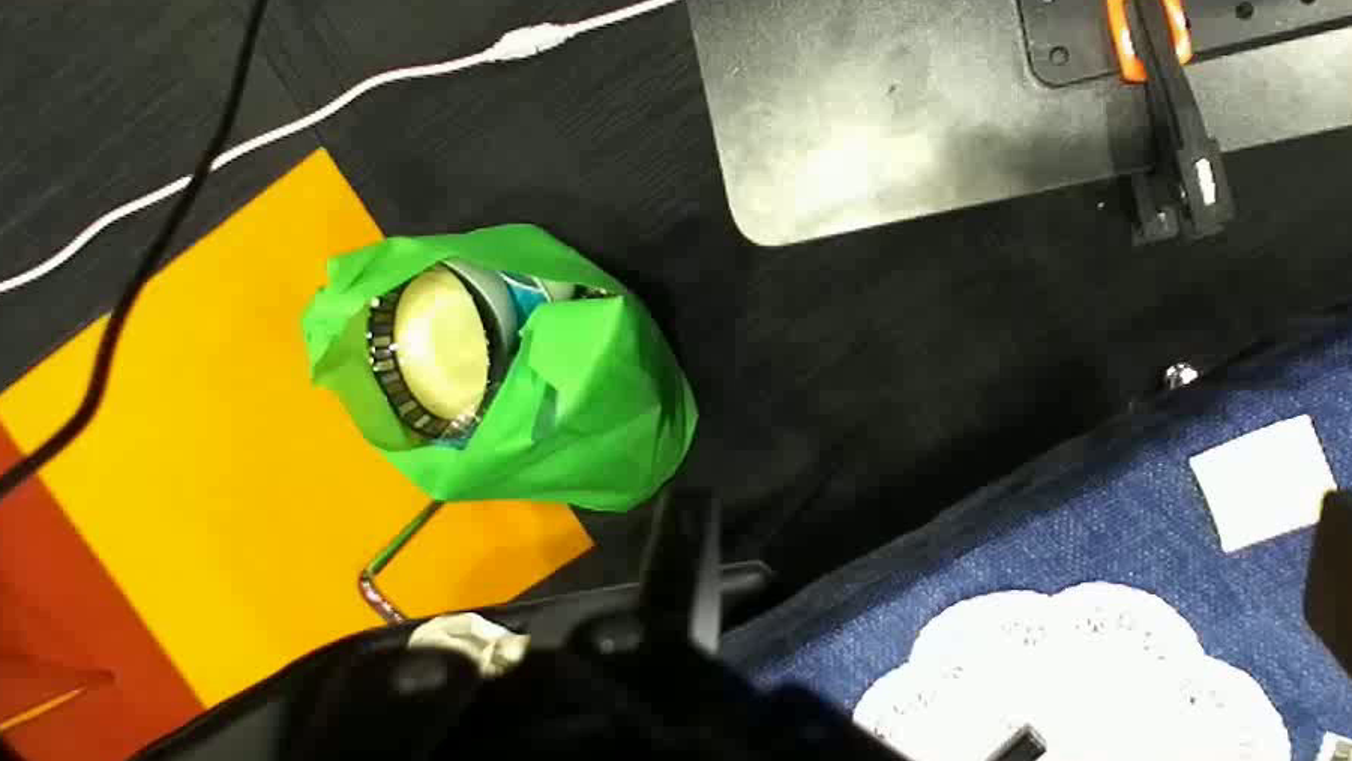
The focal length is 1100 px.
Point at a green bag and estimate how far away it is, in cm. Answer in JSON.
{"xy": [587, 388], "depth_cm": 107.0}
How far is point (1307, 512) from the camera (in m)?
0.575
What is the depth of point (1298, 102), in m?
0.479
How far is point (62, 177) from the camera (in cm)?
139.2
